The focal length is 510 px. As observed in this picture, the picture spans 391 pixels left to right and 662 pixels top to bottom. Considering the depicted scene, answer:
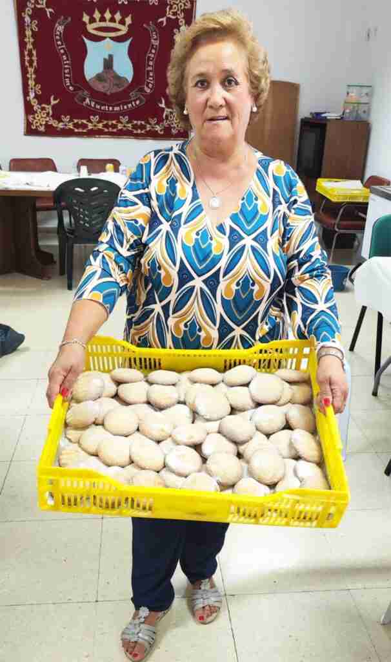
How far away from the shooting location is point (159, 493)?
2.65 feet

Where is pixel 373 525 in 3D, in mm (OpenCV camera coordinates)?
(626, 683, 1808)

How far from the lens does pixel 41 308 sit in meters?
3.58

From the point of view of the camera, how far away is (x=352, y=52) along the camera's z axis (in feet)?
16.9

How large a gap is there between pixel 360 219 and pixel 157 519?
4.02 metres

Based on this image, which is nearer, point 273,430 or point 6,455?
point 273,430

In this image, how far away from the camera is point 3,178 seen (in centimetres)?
393

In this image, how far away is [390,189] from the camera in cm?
407

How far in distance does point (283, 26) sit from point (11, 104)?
276cm

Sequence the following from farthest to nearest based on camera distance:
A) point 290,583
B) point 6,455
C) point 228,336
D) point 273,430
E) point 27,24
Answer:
1. point 27,24
2. point 6,455
3. point 290,583
4. point 228,336
5. point 273,430

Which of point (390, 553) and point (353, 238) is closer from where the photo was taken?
point (390, 553)

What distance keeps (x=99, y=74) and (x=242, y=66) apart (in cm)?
446

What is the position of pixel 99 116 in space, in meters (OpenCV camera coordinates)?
(-0.95, -2.13, 5.09)

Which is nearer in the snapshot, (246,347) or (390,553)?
(246,347)

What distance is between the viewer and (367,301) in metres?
2.49

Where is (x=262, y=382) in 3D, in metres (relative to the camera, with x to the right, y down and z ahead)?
(0.14, 0.11, 1.09)

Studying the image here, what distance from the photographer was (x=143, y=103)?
5102mm

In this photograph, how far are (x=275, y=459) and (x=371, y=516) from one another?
113 cm

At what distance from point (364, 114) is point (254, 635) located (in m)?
4.90

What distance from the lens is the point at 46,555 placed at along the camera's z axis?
5.38 feet

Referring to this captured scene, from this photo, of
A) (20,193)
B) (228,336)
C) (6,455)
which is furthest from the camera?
(20,193)

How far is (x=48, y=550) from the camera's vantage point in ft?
5.43

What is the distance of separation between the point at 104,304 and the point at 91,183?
9.50ft
